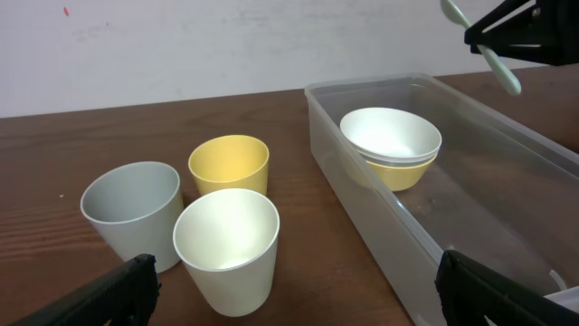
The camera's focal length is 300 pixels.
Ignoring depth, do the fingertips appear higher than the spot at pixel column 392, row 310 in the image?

Yes.

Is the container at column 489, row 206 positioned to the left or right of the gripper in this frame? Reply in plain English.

With the gripper as reference, the container at column 489, row 206 sits to the right.

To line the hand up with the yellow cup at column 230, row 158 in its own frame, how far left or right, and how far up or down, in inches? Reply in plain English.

Aligning the claw with the yellow cup at column 230, row 158 in the gripper's own frame takes 2.6 in to the left and 2.5 in down.

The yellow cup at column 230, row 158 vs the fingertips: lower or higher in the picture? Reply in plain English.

In the picture, the yellow cup at column 230, row 158 appears higher than the fingertips.

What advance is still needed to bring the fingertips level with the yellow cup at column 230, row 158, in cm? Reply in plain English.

Measured along the approach axis, the fingertips are short of the yellow cup at column 230, row 158 by 21.5 cm.

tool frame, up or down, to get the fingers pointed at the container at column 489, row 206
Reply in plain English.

To aim directly at the container at column 489, row 206, the end effector must shift, in its own frame, down.

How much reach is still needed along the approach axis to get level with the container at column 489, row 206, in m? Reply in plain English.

The remaining forward travel before the fingers are even with the container at column 489, row 206 is 0.211 m.

